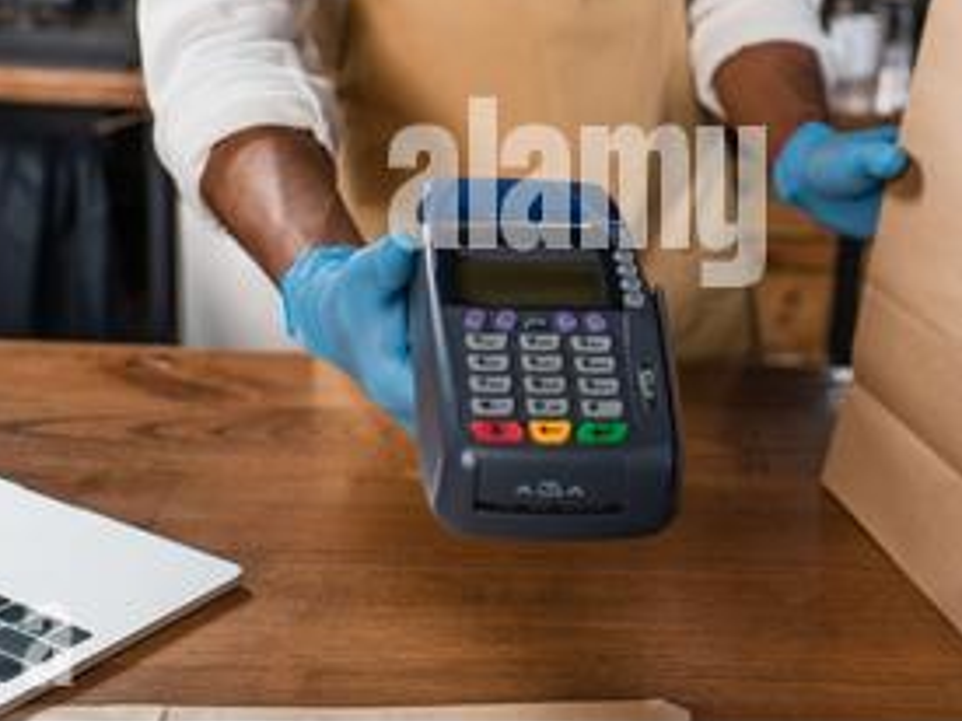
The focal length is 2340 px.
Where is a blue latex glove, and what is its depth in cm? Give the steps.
Location: (358, 316)
Edge pixels: (330, 246), (407, 428)
Span in the image = √((407 − 330)² + (428 − 246)²) = 198 px
True span ≈ 11.2 cm
Depth = focal length × true span ÷ span in the image = 2340 × 11.2 ÷ 198 = 132.4 cm
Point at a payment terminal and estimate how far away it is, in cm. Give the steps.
Location: (540, 365)
Edge pixels: (498, 183), (578, 537)
Span in the image = √((578 − 498)² + (537 − 183)²) = 363 px
True span ≈ 19.0 cm
Depth = focal length × true span ÷ span in the image = 2340 × 19.0 ÷ 363 = 122.5 cm
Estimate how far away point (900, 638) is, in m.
1.33
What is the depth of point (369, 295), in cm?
132.4
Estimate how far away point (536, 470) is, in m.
1.18
